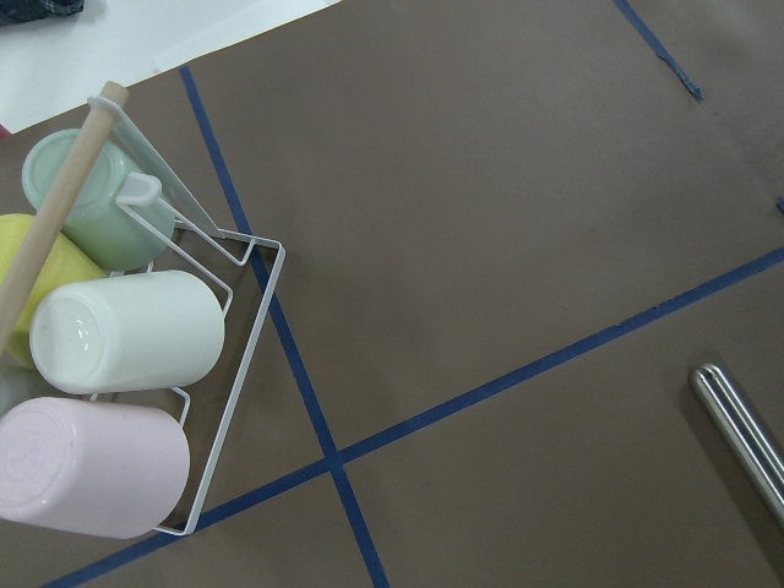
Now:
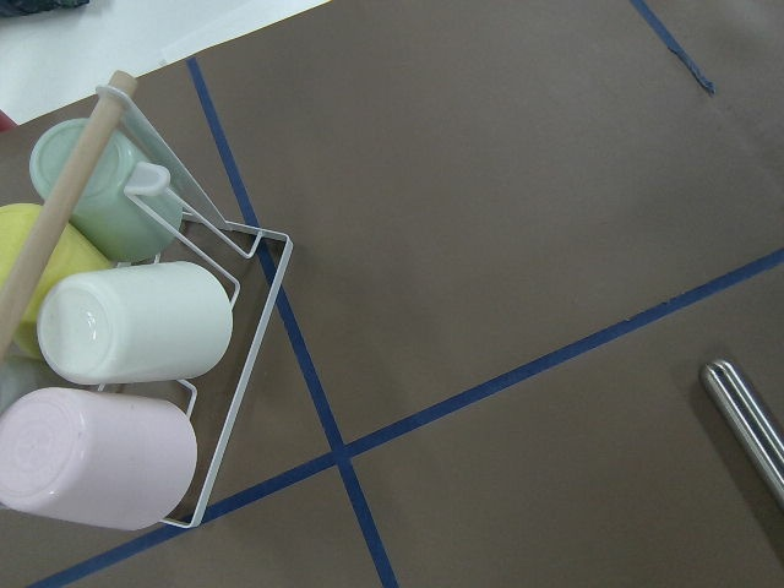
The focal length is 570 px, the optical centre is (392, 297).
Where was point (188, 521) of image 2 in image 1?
[181, 528]
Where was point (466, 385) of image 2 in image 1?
[458, 390]
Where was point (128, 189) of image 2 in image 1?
[119, 199]
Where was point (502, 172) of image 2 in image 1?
[493, 178]
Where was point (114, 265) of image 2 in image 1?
[107, 274]
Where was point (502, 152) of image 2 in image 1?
[493, 159]
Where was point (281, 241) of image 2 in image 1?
[273, 249]
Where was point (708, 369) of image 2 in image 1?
[697, 373]
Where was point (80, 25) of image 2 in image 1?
[73, 32]
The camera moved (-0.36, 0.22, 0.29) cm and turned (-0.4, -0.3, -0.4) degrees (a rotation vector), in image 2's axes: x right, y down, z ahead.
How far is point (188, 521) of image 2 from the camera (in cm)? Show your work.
Same point in image 1: (181, 528)
Lens distortion: small
With the camera's turn undone = (181, 528) rotated by (0.4, 0.3, 0.4) degrees = (183, 521)
Shift in x = 183 - 188 = -5 px, too small to triangulate
Depth: about 40.3 cm
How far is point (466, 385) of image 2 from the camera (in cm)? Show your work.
Same point in image 1: (458, 390)
Lens distortion: small
With the camera's turn undone = (458, 390) rotated by (0.4, 0.3, 0.4) degrees = (460, 386)
Shift in x = 460 - 466 = -6 px, too small to triangulate
Depth: about 42.1 cm
